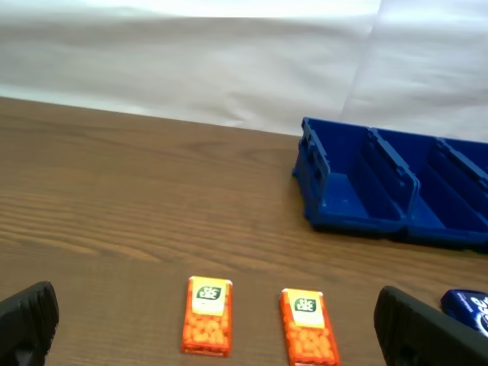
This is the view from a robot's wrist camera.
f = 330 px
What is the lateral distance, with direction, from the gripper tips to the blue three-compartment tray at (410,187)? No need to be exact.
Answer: 20 centimetres right.
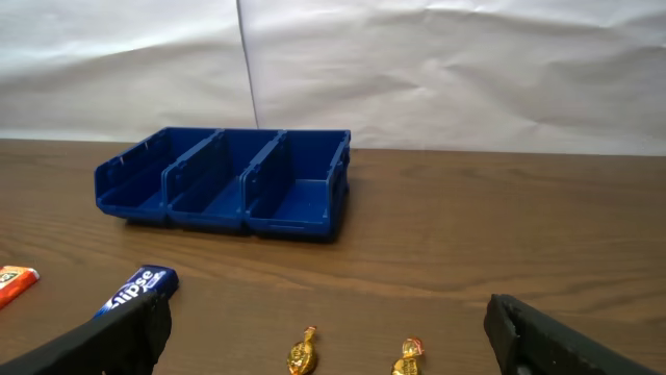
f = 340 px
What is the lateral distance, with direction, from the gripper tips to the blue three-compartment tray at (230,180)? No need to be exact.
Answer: 16 centimetres left.
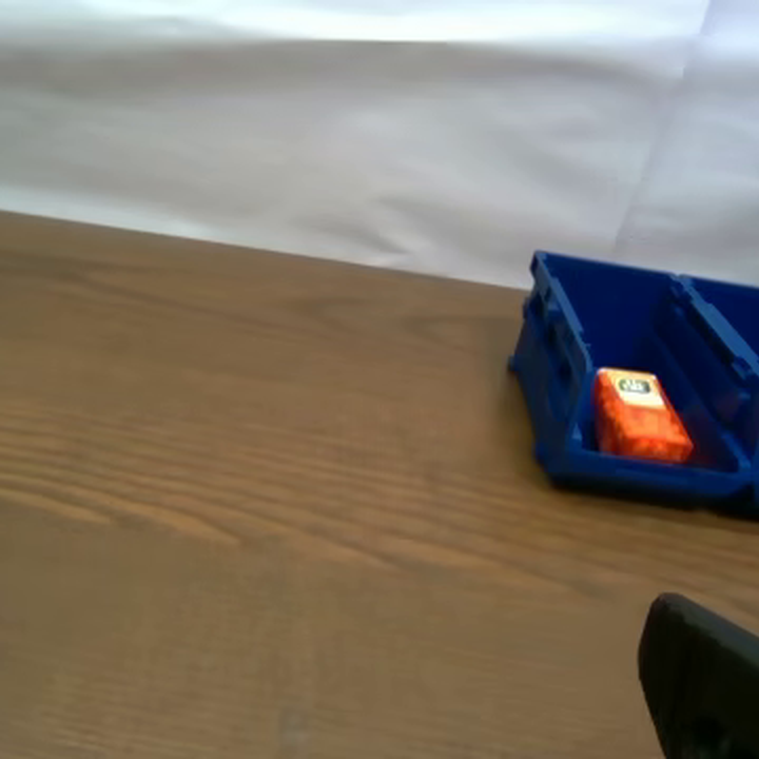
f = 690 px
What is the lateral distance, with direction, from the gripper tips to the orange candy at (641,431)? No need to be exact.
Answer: 17 centimetres right.
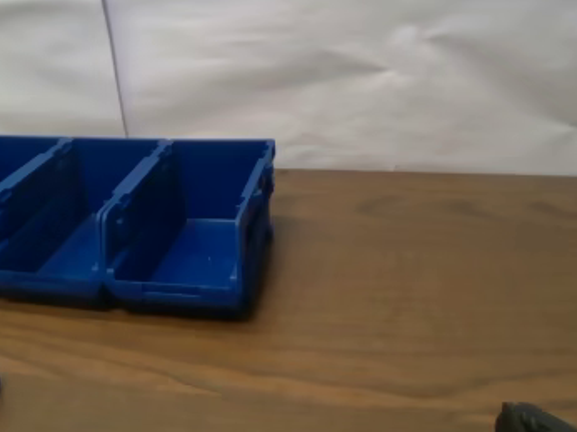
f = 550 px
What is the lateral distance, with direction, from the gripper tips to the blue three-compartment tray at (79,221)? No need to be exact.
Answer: 16 centimetres left.
